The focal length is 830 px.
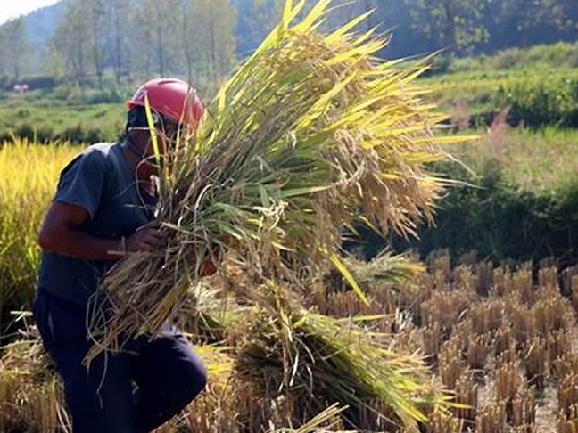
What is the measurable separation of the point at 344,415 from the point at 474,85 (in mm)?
15527

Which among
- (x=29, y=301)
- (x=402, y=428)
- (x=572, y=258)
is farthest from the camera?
(x=572, y=258)

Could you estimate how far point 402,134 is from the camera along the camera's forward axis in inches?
108

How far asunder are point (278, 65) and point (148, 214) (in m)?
0.65

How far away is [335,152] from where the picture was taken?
2534mm

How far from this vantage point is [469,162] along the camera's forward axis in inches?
287

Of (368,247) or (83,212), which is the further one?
(368,247)

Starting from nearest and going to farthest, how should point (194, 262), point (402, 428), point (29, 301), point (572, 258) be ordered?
point (194, 262), point (402, 428), point (29, 301), point (572, 258)

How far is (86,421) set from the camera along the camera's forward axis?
2.53 meters

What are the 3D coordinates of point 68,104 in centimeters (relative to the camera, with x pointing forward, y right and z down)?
(3458, -920, -467)

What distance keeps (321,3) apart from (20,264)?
2699 millimetres

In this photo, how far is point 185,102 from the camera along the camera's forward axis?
2688 mm

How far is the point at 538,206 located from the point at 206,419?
4213 mm

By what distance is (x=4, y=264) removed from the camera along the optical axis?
462 cm

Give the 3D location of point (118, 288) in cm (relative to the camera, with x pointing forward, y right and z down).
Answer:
(248, -51, 21)

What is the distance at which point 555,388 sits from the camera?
4.08 meters

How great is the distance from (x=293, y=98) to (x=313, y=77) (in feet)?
0.31

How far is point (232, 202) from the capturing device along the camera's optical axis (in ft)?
8.11

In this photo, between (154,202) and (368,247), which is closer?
(154,202)

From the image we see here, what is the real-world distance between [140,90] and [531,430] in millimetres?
1903

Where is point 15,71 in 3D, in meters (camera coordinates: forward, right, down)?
(71.53, -23.61, -12.52)

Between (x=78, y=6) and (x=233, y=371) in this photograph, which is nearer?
(x=233, y=371)

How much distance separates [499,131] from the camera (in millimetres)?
7575
